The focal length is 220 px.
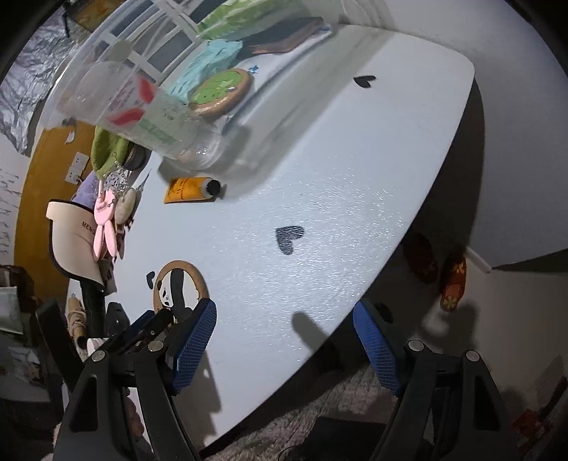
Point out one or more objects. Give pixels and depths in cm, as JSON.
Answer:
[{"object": "tube", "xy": [192, 190], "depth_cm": 22.3}, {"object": "green coaster", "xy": [222, 89], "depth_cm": 22.4}, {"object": "container", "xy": [142, 92], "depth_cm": 13.1}, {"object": "table", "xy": [320, 199], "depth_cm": 18.2}]

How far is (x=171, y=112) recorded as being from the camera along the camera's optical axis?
0.17 metres

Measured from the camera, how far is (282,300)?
0.18 m

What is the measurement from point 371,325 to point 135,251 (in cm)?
34.1

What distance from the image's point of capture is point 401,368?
2.27 inches

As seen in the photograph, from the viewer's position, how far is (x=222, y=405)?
7.17 inches

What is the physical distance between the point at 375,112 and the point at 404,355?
0.683 ft

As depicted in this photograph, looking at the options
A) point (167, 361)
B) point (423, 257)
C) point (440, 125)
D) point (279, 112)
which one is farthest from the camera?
point (423, 257)

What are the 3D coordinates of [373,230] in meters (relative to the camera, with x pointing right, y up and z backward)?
(0.068, 0.010, -0.160)

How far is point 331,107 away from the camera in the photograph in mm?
194

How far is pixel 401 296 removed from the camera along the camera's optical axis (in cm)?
77.3

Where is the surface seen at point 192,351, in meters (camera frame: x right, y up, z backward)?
(-0.037, -0.043, -0.074)

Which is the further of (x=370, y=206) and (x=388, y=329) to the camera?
(x=370, y=206)

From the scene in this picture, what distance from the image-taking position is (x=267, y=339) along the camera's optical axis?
17.8 cm

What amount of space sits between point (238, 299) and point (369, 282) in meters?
0.12

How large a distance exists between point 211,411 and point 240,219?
22.3 centimetres

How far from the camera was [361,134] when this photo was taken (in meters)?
0.18

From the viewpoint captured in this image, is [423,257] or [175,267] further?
[423,257]
